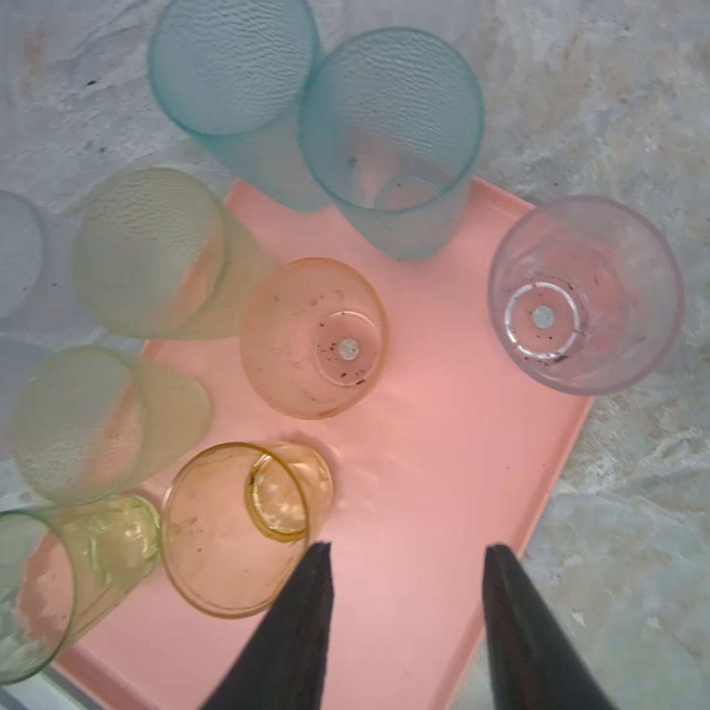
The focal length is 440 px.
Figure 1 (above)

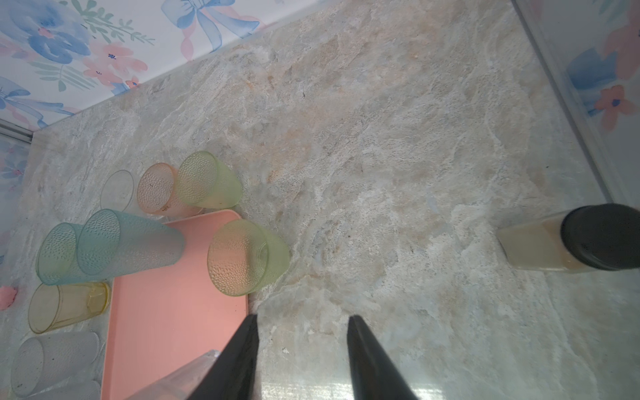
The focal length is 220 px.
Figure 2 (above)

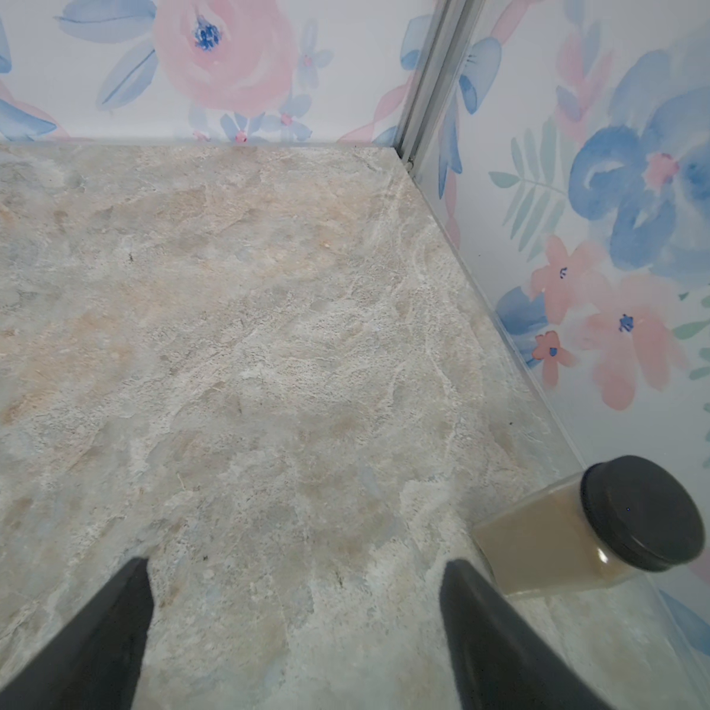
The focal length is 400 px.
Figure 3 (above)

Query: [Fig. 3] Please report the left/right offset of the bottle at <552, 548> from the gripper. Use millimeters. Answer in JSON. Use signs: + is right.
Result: {"right_mm": 126}
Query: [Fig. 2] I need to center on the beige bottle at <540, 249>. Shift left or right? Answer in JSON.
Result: {"value": "right"}
